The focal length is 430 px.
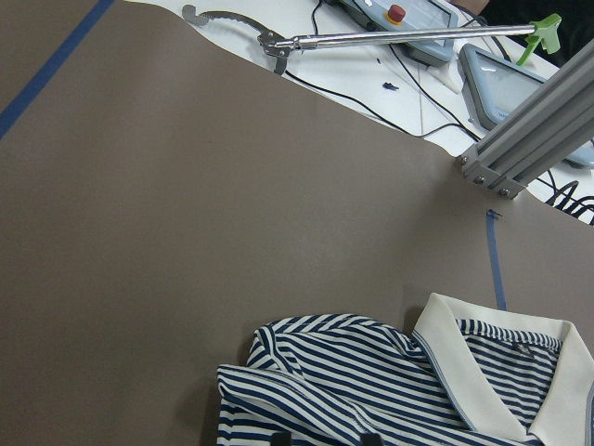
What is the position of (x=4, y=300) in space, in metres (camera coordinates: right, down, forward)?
(-0.149, 0.038, 0.219)

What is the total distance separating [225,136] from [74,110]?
0.107 metres

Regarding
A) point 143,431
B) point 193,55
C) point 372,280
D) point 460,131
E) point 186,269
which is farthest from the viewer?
point 460,131

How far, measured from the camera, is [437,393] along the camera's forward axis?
0.954 ft

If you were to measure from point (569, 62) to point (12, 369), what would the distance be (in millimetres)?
441

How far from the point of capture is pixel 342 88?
635 millimetres

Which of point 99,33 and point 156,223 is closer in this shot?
point 156,223

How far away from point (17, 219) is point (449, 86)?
2.381 feet

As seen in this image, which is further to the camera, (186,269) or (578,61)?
(578,61)

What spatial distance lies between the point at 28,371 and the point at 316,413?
0.477 feet

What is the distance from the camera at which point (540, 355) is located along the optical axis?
1.156ft

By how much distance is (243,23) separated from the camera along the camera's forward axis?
0.607 metres

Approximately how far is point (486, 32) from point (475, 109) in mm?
172

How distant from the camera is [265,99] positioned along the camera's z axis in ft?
1.257

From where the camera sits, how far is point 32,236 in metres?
0.241

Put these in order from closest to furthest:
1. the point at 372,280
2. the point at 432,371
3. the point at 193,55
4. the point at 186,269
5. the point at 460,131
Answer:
the point at 186,269
the point at 432,371
the point at 372,280
the point at 193,55
the point at 460,131

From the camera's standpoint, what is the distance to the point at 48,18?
328mm

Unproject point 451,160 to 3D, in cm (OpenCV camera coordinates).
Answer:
(16.0, -6.8, 45.0)

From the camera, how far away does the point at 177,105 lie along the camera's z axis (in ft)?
1.104

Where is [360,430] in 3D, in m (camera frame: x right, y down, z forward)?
(0.035, 0.115, 0.242)

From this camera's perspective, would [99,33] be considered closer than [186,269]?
No

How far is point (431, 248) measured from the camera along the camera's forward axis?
14.69 inches

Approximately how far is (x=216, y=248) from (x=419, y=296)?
0.163 m
